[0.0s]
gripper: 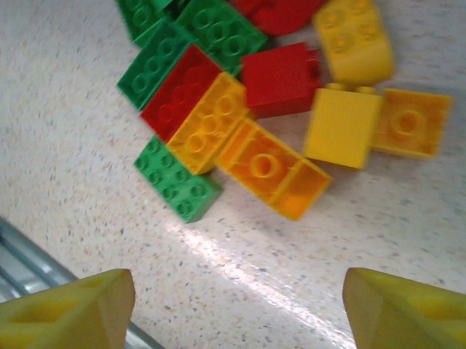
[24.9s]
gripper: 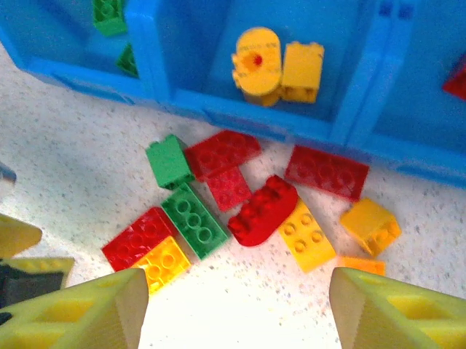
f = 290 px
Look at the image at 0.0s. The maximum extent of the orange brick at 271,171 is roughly 0.062 meters.
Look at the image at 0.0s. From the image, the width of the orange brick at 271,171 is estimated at 0.031 meters.
